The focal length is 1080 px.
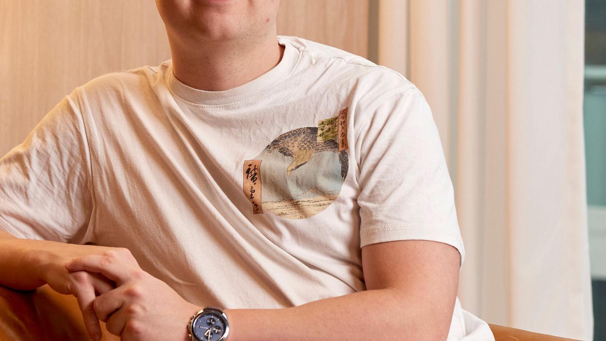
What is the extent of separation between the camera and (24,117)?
2.35m

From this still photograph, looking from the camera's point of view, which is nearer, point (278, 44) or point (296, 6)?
point (278, 44)

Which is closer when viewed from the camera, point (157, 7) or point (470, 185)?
point (157, 7)

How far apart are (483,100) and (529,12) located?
0.90ft

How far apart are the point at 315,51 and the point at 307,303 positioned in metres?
0.48

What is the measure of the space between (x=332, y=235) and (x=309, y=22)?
1.32 meters

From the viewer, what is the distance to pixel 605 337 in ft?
9.71

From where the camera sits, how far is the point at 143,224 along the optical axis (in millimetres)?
1635

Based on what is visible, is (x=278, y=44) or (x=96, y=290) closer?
(x=96, y=290)

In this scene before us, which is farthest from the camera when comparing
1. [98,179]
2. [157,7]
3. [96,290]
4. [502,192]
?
[502,192]

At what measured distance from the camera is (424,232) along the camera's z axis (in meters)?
1.50

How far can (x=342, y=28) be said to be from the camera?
113 inches

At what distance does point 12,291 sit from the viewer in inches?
63.3

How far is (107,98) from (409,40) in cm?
126

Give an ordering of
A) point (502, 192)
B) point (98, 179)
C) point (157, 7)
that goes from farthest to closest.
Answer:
point (502, 192), point (157, 7), point (98, 179)

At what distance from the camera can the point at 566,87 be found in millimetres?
2416

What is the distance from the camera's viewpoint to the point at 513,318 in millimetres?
2422

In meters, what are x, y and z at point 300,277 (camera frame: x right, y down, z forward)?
(0.00, 0.15, 1.55)

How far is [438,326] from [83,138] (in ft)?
2.13

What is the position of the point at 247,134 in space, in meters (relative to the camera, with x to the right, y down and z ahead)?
(-0.08, -0.05, 1.63)

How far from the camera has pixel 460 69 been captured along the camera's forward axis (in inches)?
102

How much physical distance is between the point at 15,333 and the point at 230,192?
38 centimetres

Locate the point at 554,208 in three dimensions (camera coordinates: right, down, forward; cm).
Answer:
(55, 8, 242)
